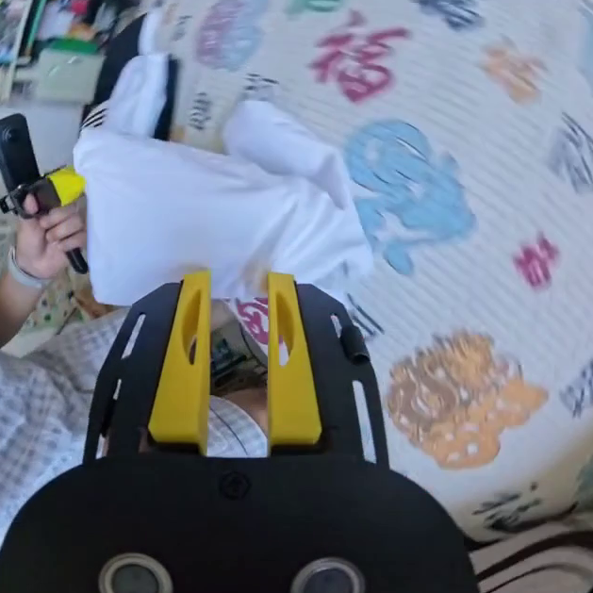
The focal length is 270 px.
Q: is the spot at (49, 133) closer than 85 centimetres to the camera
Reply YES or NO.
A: NO
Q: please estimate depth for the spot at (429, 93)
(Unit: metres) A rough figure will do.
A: ~0.18 metres
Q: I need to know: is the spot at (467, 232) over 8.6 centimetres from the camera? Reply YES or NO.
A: YES
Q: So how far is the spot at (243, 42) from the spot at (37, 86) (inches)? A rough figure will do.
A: ~79 inches
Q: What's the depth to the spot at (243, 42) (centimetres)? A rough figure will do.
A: ~26 centimetres
